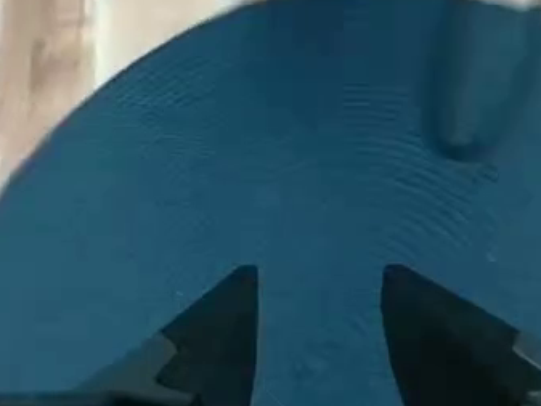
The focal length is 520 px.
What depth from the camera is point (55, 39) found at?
33.6 cm

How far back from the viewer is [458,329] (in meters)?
0.075

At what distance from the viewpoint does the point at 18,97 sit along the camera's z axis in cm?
31.7

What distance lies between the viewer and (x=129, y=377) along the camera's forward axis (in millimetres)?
61

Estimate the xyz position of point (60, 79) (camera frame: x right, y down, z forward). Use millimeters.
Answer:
(-129, -76, 318)

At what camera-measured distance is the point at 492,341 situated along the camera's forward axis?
71 millimetres

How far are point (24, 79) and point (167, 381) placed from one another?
31.6 cm

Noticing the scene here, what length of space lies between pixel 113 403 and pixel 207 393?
1.05 inches

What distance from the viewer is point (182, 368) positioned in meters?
0.063

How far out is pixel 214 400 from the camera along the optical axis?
0.207 ft

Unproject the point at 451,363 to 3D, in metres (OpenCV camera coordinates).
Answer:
(0.026, 0.023, 0.074)

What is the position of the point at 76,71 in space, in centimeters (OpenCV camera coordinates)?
(-12.0, -8.1, 31.8)

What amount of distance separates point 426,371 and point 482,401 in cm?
1.7

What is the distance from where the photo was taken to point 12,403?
0.035m

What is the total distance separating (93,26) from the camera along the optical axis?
0.335m
